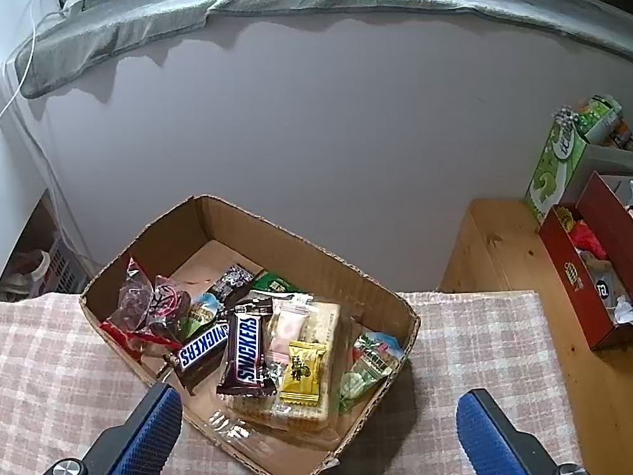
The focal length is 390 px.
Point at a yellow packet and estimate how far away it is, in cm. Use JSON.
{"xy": [301, 381], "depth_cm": 27.8}
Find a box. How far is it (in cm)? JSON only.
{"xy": [206, 234], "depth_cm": 41.5}
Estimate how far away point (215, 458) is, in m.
0.289
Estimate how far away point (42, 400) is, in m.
0.311
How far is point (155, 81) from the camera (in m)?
0.575
